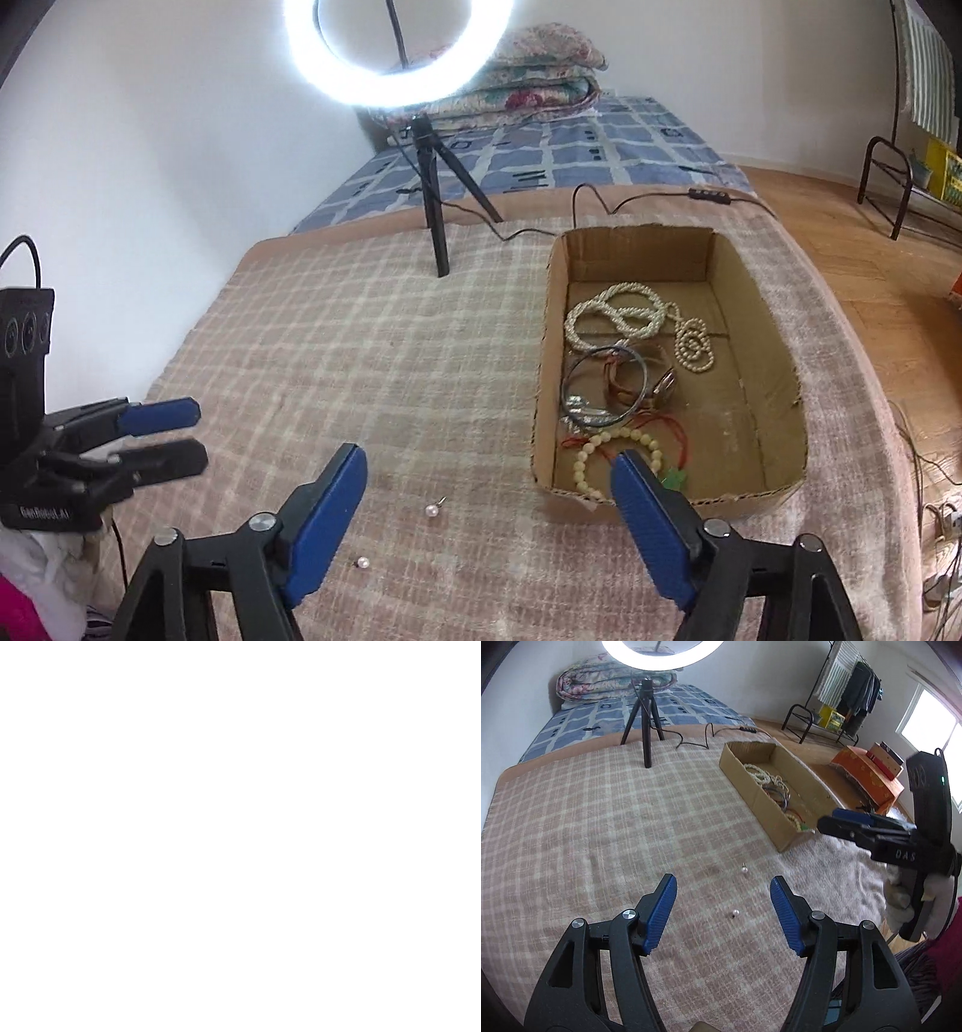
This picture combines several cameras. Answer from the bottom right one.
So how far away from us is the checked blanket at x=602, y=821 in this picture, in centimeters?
25.7 centimeters
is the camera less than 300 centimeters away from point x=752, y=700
yes
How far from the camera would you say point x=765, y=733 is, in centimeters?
65.0 centimeters
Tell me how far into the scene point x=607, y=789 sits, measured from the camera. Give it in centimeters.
30.1 centimeters
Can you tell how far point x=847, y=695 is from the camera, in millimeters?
1380 millimeters
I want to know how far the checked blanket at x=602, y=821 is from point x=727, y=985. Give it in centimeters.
30.1 centimeters
